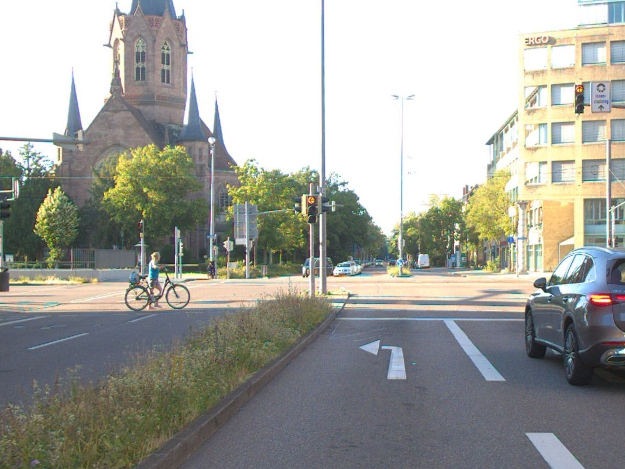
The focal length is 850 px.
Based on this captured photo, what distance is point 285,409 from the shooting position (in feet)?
27.9

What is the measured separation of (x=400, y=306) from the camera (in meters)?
24.8

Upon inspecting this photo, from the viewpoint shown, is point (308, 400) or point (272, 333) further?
point (272, 333)

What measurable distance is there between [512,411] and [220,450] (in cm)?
313

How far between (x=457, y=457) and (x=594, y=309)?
378cm

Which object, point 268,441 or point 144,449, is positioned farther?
point 268,441

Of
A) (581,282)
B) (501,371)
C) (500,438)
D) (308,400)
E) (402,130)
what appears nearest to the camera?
(500,438)

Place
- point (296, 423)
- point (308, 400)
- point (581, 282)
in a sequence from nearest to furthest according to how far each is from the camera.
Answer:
point (296, 423)
point (308, 400)
point (581, 282)

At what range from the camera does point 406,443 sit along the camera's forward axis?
7.01 m

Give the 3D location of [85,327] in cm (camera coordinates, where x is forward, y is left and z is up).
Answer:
(2014, 521, -205)

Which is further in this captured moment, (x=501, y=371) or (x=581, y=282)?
(x=501, y=371)

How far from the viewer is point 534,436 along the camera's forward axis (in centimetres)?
714

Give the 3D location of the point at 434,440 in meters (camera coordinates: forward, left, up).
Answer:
(7.02, -1.01, -1.64)

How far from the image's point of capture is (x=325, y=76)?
30656 millimetres

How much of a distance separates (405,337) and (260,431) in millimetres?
8838

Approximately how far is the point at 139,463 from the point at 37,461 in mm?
762

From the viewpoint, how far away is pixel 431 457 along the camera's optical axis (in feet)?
21.0

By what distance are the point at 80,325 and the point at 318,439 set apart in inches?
586

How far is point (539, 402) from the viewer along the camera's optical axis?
8.83 m

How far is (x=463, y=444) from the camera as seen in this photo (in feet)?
22.5

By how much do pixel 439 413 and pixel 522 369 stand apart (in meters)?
3.57

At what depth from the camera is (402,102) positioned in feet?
237

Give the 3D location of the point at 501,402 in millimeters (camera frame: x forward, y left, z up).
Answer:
(8821, -1988, -1693)
